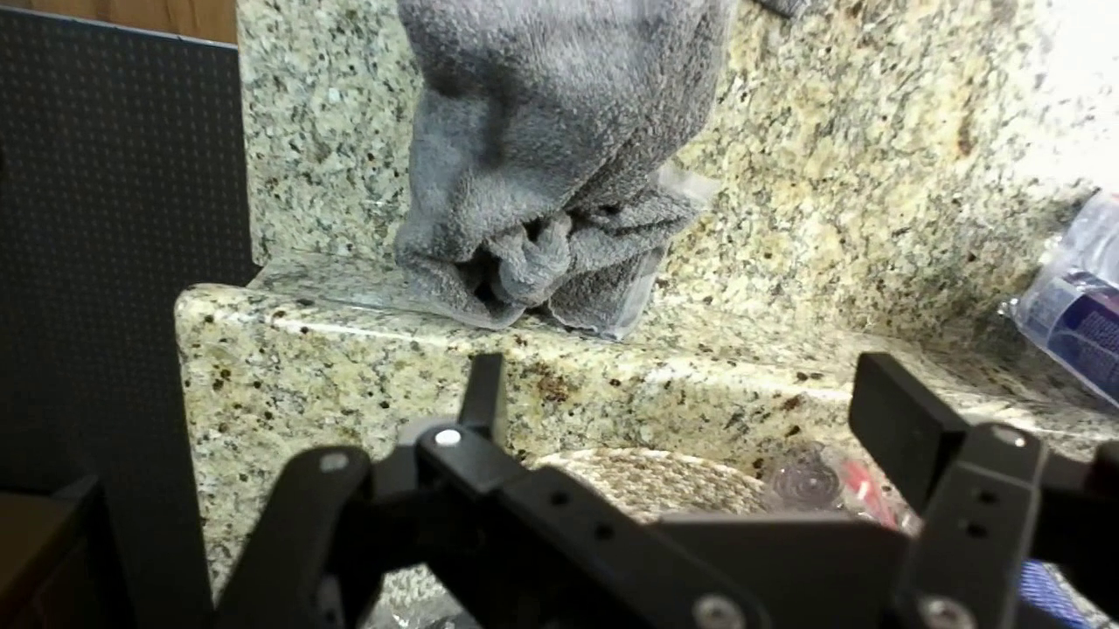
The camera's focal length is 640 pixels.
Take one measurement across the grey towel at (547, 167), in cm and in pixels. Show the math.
Physical size ≈ 16.4 cm
Opposite edges: (409, 165), (684, 170)
Size in pixels = √((684 − 409)² + (170 − 165)²) = 275 px
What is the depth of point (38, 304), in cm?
144.5
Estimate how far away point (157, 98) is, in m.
1.246
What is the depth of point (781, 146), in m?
0.464
